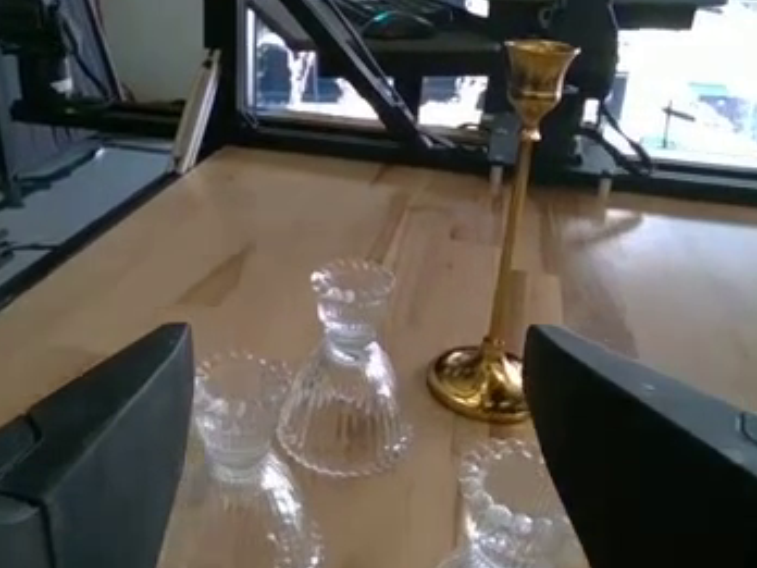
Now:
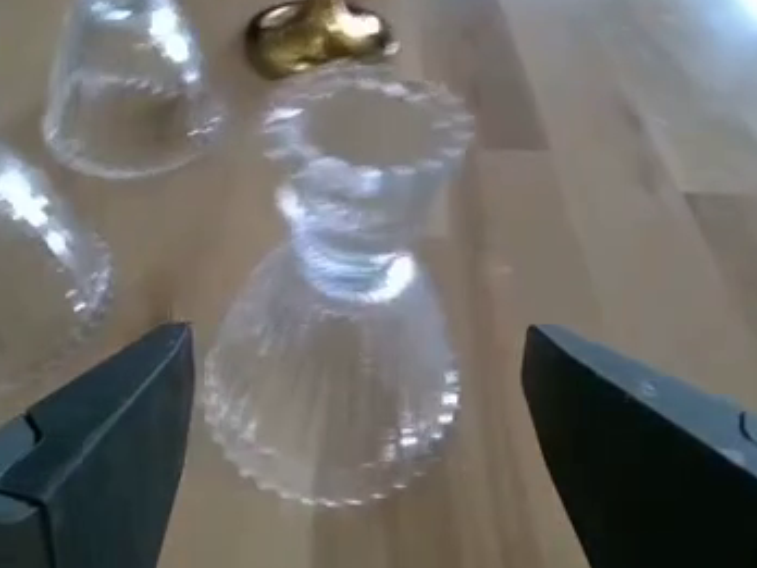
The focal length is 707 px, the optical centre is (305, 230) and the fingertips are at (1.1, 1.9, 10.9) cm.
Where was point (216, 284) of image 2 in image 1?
out of view
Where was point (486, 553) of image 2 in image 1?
out of view
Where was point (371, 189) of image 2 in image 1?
[526, 530]
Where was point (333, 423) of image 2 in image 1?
out of view
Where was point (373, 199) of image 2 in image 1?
[527, 536]
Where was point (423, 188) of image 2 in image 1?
[559, 534]
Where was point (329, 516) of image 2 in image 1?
out of view
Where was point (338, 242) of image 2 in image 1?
[500, 560]
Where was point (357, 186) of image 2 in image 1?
[518, 526]
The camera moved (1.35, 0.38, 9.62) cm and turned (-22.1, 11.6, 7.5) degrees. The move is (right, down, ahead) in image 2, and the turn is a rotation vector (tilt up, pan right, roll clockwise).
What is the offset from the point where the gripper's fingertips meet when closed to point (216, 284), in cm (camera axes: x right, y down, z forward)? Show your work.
In image 1: out of view, so can't triangulate
Depth ≈ 21.5 cm
Right of the camera = (x - centre x) * depth / focal length = (216 - 305) * 21.5 / 707 = -2.7 cm
Down from the camera = (y - centre y) * depth / focal length = (284 - 230) * 21.5 / 707 = 1.6 cm
From the fingertips = (right, down, depth) - fingertips = (-2.7, 1.6, 21.5) - (1.1, 1.9, 10.9) = (-3.8, -0.3, 10.6) cm
Between the fingers? no
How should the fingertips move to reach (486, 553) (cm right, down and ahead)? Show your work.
In image 1: out of view, so can't triangulate
Depth ≈ 16.1 cm
Right of the camera = (x - centre x) * depth / focal length = (486 - 305) * 16.1 / 707 = 4.1 cm
Down from the camera = (y - centre y) * depth / focal length = (553 - 230) * 16.1 / 707 = 7.4 cm
From the fingertips = (right, down, depth) - fingertips = (4.1, 7.4, 16.1) - (1.1, 1.9, 10.9) = (3.0, 5.5, 5.2) cm
Between the fingers? no
